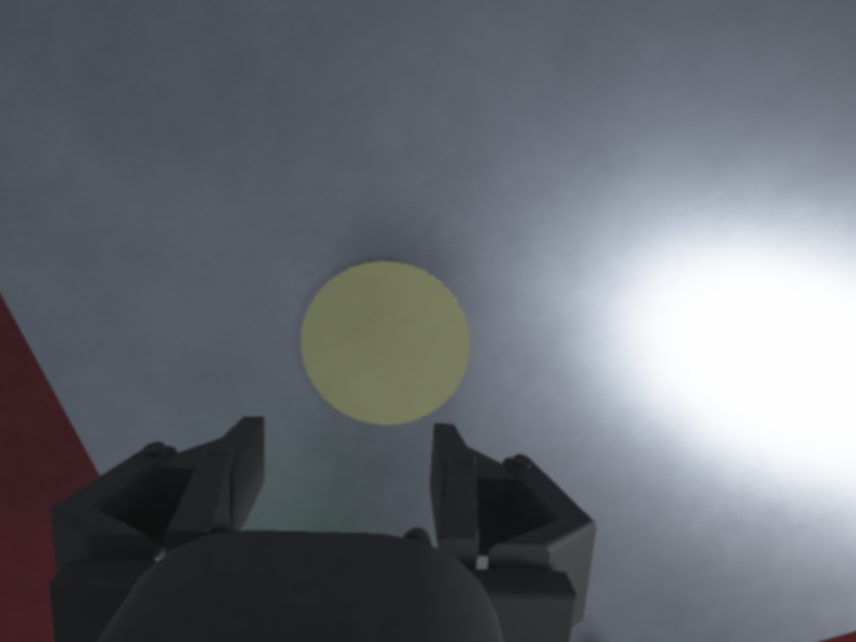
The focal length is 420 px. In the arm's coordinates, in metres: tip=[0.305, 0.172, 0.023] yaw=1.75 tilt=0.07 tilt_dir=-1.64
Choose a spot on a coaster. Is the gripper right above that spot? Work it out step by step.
Coaster: at (385, 342)
Spot straight below the gripper: (382, 338)
Offset right in the picture ≈ 0.002 m
Offset up in the picture ≈ -0.002 m
Picture right, in the arm's axes = (cos(yaw), sin(yaw)) = (cos(1.75), sin(1.75)) = (-0.178, 0.984)
Picture up, in the arm's axes = (-sin(yaw), cos(yaw)) = (-0.984, -0.178)
Move = offset right * picture right + offset up * picture up = 0.002 * (-0.178, 0.984) + (-0.002) * (-0.984, -0.178) = (0.002, 0.002) m
Goal = tip + move = (0.305, 0.172) + (0.002, 0.002) = (0.307, 0.174) m
Length of the move = sqrt(0.002^2 + 0.002^2) = 0.003 m
Lined up (within 0.02 m)? 0.003 < 0.02, so yes
